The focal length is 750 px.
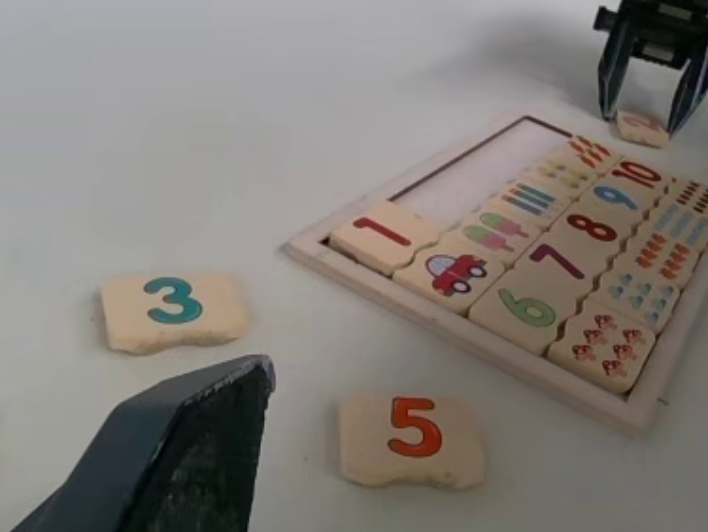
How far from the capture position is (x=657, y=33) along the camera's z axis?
0.427 m

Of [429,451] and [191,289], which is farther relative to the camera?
[191,289]

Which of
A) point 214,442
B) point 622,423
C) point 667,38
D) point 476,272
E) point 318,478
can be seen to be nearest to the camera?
point 214,442

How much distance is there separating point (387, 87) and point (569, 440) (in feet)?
0.778

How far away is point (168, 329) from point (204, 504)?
5.23 inches

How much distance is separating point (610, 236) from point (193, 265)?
6.31 inches

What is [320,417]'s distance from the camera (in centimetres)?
19.3

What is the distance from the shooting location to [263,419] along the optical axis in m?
0.101

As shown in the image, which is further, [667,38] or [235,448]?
[667,38]

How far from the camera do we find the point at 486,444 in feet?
0.638

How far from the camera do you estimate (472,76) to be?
0.426 meters

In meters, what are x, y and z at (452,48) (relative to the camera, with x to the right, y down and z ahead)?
(0.061, -0.133, 0.459)

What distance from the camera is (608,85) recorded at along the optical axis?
420 mm

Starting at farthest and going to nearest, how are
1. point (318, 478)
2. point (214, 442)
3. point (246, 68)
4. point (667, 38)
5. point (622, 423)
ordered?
point (667, 38), point (246, 68), point (622, 423), point (318, 478), point (214, 442)

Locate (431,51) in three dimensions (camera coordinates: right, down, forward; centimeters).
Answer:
(4.7, -12.7, 44.8)

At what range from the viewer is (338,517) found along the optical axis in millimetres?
168

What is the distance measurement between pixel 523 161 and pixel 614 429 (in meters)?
0.168

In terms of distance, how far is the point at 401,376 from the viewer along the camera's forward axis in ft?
0.692

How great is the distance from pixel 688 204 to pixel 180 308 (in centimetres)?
23.5

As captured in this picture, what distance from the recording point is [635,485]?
19.0cm

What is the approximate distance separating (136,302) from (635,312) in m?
0.161

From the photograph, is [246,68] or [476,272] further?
[246,68]

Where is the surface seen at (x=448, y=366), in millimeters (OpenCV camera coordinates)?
(28, 30, 217)
